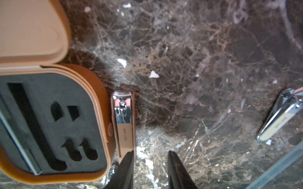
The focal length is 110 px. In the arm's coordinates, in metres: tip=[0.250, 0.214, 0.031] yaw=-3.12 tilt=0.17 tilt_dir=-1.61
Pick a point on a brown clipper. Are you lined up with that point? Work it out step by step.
Brown clipper: at (124, 121)
Spot straight below the gripper: (150, 140)
Gap right in the picture: about -0.023 m
Gap up in the picture: about 0.030 m
Picture right, in the arm's axes = (cos(yaw), sin(yaw)) = (cos(-3.12), sin(-3.12)) = (-1.000, -0.022)
Picture up, in the arm's axes = (-sin(yaw), cos(yaw)) = (0.022, -1.000)
Move = gap right * picture right + gap up * picture up = -0.023 * (-1.000, -0.022) + 0.030 * (0.022, -1.000) = (0.024, -0.029) m
Target = tip + move = (0.250, 0.214) + (0.024, -0.029) = (0.274, 0.185) m
Distance to move = sqrt(0.024^2 + (-0.029)^2) = 0.038 m
Lined up (within 0.02 m)? 0.038 >= 0.02, so no
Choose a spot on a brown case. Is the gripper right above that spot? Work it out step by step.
Brown case: at (49, 122)
Spot straight below the gripper: (150, 140)
Gap right in the picture: about -0.085 m
Gap up in the picture: about 0.031 m
Picture right, in the arm's axes = (cos(yaw), sin(yaw)) = (cos(-3.12), sin(-3.12)) = (-1.000, -0.022)
Picture up, in the arm's axes = (-sin(yaw), cos(yaw)) = (0.022, -1.000)
Move = gap right * picture right + gap up * picture up = -0.085 * (-1.000, -0.022) + 0.031 * (0.022, -1.000) = (0.086, -0.029) m
Target = tip + move = (0.250, 0.214) + (0.086, -0.029) = (0.336, 0.185) m
Distance to move = sqrt(0.086^2 + (-0.029)^2) = 0.091 m
Lined up (within 0.02 m)? 0.091 >= 0.02, so no
